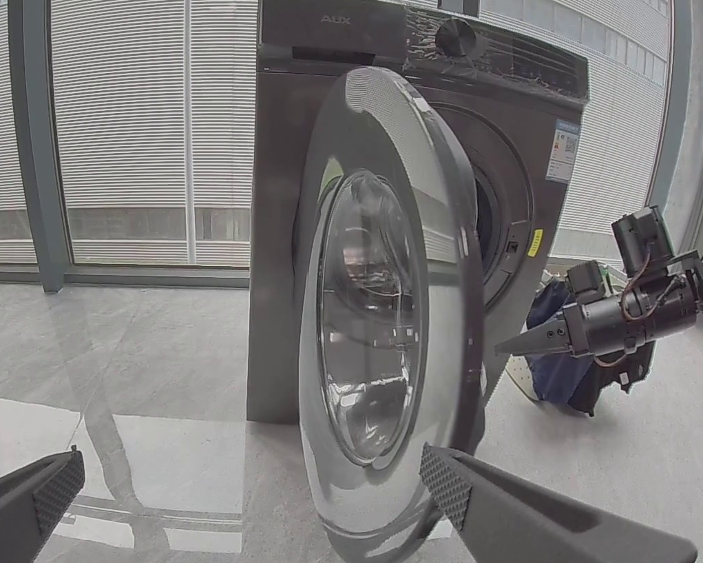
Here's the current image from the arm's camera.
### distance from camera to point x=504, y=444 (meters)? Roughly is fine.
0.85

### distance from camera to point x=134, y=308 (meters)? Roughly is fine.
1.09

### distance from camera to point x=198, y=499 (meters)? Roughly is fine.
0.57

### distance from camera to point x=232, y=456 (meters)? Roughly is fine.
0.68

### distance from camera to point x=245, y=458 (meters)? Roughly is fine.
0.69

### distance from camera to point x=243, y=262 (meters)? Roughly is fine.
1.37

